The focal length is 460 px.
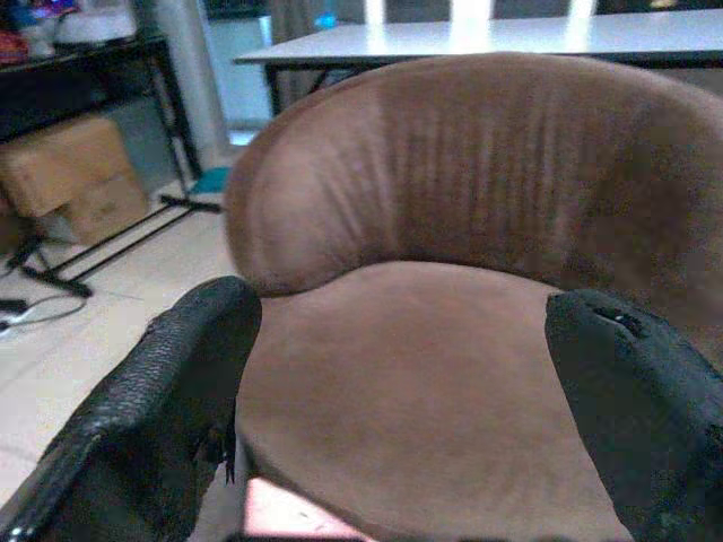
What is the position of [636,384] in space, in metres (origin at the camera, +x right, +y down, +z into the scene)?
(0.041, 0.017, 0.069)

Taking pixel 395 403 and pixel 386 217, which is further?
pixel 386 217

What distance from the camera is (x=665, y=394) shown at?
6.3 centimetres

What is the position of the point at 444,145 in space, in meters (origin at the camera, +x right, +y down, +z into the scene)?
(0.144, -0.229, 0.834)

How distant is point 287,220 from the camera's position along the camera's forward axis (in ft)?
2.63

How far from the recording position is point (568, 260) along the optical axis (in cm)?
78.4

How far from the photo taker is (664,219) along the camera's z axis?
0.62 meters

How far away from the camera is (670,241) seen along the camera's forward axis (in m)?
0.61

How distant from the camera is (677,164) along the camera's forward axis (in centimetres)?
62.8

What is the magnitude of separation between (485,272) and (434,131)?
11.00 inches

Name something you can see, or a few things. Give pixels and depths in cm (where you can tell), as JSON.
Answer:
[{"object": "white tabletop", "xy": [475, 35]}, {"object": "brown sofa", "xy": [451, 294], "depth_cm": 79.8}, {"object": "pink pillow", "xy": [287, 522], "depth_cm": 53.5}]

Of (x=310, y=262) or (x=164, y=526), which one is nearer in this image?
(x=164, y=526)

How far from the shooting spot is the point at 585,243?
749 mm

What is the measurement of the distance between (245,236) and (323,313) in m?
0.19

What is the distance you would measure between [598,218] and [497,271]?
8.15 inches

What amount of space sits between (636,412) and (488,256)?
32.32 inches

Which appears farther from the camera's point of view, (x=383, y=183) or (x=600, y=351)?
(x=383, y=183)

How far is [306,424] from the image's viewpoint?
1.984 feet
